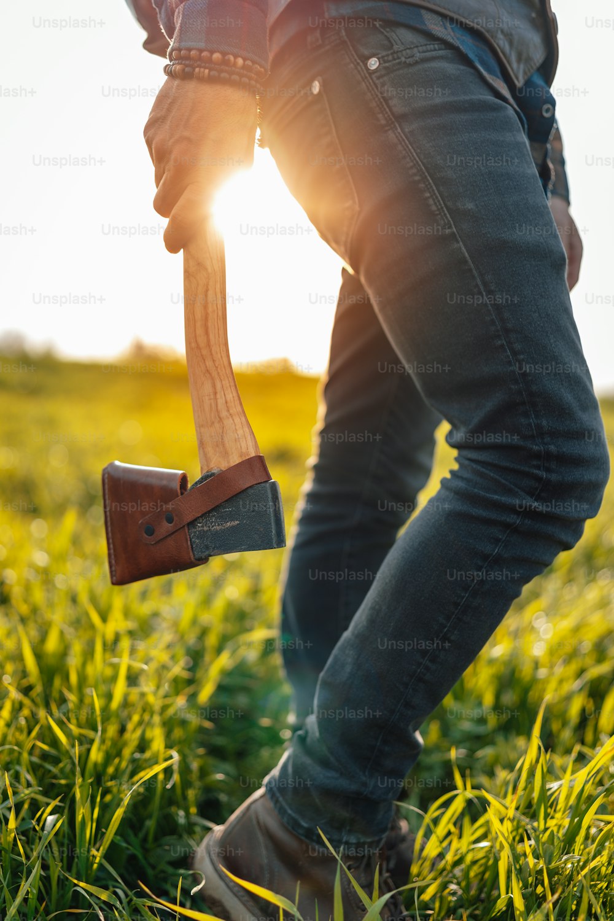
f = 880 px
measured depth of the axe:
886mm
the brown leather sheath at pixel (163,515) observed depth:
897mm
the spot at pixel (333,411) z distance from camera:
1222mm
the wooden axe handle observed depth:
901mm
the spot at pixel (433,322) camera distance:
852mm
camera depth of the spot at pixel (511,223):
823mm
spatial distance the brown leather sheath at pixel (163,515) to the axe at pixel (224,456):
88mm
